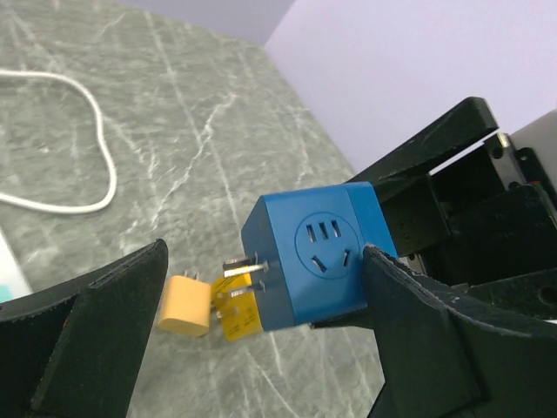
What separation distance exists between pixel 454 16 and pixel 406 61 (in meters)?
0.11

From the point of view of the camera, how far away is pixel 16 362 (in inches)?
2.57

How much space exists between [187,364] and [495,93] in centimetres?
67.8

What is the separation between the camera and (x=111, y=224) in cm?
32.6

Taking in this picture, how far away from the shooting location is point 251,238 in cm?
17.5

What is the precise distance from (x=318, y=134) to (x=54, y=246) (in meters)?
0.59

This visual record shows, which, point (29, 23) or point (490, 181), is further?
point (29, 23)

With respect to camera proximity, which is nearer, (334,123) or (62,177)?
(62,177)

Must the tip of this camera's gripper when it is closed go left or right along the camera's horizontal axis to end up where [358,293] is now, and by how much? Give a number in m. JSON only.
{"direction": "right", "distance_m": 0.041}

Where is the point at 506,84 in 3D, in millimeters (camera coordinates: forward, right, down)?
(609, 414, -228)

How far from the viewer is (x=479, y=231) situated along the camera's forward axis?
0.18 metres

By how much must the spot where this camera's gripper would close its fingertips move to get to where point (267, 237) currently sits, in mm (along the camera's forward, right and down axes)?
(4, 2, -6)

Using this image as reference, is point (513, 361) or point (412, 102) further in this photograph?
point (412, 102)

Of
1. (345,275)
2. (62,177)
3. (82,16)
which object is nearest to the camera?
(345,275)

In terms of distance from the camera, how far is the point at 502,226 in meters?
0.17

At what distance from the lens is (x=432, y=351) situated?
0.268 feet

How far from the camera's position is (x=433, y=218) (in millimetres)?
204

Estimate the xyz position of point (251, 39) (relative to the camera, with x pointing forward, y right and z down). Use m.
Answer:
(0.833, -0.062, -0.422)

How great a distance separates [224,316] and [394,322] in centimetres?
25.3

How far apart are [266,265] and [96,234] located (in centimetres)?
22.2

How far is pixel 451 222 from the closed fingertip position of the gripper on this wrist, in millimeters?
117

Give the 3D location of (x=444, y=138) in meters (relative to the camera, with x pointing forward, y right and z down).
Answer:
(0.178, 0.088, -0.038)

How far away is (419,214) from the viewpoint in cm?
21.3

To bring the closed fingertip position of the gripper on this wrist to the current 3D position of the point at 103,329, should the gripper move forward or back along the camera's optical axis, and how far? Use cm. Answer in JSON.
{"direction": "back", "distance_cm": 5.3}

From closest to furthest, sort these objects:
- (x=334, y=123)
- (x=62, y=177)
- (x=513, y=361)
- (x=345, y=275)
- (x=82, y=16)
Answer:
(x=513, y=361)
(x=345, y=275)
(x=62, y=177)
(x=82, y=16)
(x=334, y=123)

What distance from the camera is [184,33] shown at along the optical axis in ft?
2.10

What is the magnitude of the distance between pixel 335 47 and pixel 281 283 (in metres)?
0.76
